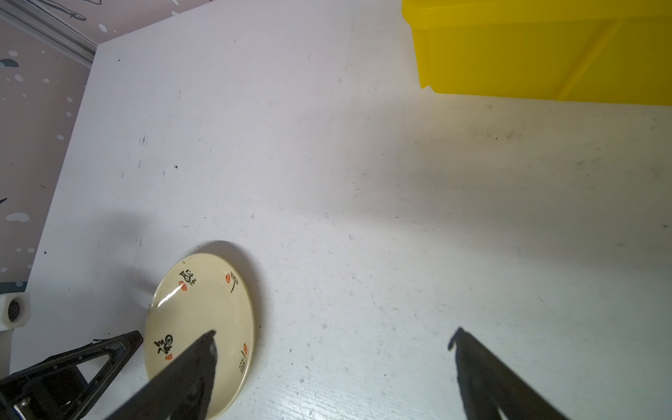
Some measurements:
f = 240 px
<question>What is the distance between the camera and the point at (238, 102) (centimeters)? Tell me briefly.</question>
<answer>Relative to the camera, the point at (238, 102) sits at a depth of 31.9 cm.</answer>
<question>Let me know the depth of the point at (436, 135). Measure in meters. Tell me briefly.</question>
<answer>The point at (436, 135) lies at roughly 0.217 m from the camera.</answer>
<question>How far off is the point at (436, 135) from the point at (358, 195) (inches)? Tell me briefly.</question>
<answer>The real-world distance between the point at (358, 195) and the point at (436, 135) is approximately 3.4 in.</answer>
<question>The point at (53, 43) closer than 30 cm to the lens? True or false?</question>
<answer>False.</answer>
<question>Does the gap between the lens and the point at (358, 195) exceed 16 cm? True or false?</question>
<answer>True.</answer>
